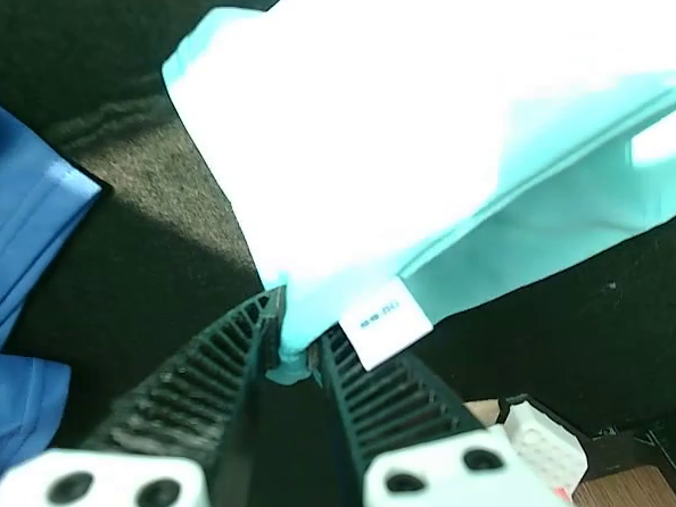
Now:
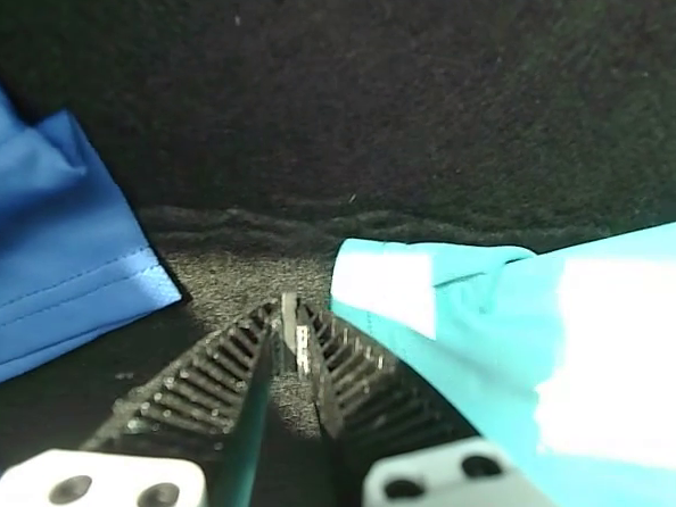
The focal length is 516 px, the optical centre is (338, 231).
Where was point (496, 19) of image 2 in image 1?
out of view
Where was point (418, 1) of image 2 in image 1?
out of view
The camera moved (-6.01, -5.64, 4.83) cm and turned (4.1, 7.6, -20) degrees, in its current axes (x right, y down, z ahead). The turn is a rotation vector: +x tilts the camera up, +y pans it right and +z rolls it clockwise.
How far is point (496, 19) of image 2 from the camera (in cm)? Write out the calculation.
Match in image 1: out of view, so can't triangulate
Depth ≈ 13.0 cm
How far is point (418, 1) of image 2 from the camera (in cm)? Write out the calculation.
Match in image 1: out of view, so can't triangulate
Depth ≈ 12.8 cm
